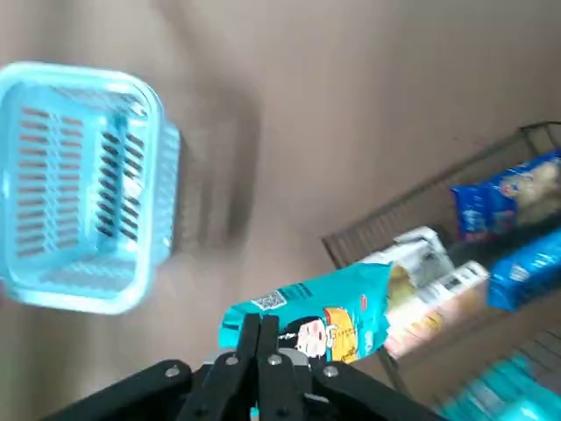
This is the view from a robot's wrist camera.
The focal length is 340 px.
Operator: camera to the spot at x=84, y=168 distance pls
Robot: Its depth is about 60.4 centimeters.
Operator: Is it the spot at x=159, y=352 or the spot at x=462, y=189 that's closer to the camera?
Robot: The spot at x=462, y=189 is in front.
Operator: What's the distance to the spot at x=127, y=131 from the camera position?
Robot: About 59.6 centimeters.
Operator: distance from camera to the spot at x=36, y=39?
Robot: 60.1 centimeters.
